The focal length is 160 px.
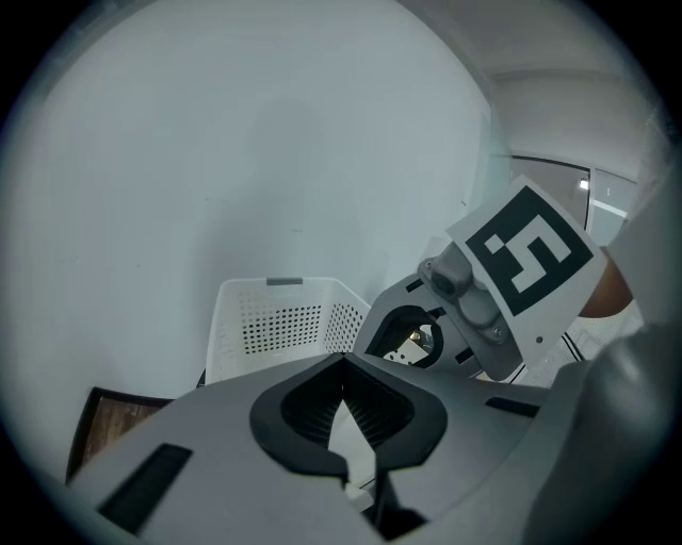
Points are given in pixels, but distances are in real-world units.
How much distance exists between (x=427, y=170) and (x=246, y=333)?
3.190ft

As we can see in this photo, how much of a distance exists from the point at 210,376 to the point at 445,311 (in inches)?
8.27

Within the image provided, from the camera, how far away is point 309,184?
479 mm

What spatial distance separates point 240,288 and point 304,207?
340 mm

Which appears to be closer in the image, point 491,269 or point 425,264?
point 491,269

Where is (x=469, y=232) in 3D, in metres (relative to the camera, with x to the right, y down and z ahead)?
(0.079, -0.025, 0.082)

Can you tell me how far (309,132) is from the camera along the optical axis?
0.406 m

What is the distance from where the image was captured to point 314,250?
57.8cm

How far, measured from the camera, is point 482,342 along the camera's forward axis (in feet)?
0.275

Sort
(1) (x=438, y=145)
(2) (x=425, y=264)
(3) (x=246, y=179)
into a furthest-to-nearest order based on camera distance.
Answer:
(1) (x=438, y=145)
(3) (x=246, y=179)
(2) (x=425, y=264)

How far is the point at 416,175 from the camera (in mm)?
642

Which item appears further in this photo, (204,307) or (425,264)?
(204,307)

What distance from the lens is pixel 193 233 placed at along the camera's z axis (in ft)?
1.222

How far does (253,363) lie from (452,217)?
1.228 metres

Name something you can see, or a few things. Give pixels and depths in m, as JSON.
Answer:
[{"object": "basket", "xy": [281, 319], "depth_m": 0.356}]

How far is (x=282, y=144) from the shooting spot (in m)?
0.391

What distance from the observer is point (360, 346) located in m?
0.142

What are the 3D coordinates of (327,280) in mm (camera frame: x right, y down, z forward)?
(-34, 17, 391)
